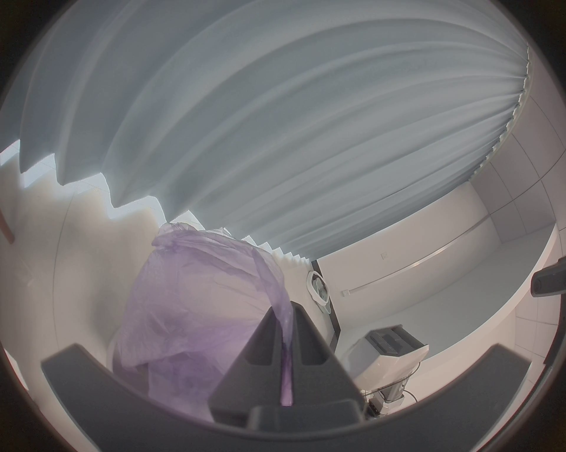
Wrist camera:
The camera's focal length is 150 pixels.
Measured from the camera, pixel (195, 189) is forty centimetres away.
Measured from the camera, pixel (313, 310) is one hundred forty-five centimetres away.
In this photo, of pixel (314, 291) and pixel (261, 89), the one closer to the camera is pixel (261, 89).
Of pixel (366, 314) and pixel (281, 181), nearest the camera position is pixel (281, 181).
The distance from the camera to pixel (266, 136) is thirty-three centimetres.
The distance from pixel (313, 310) to pixel (281, 181) is one hundred forty-two centimetres.
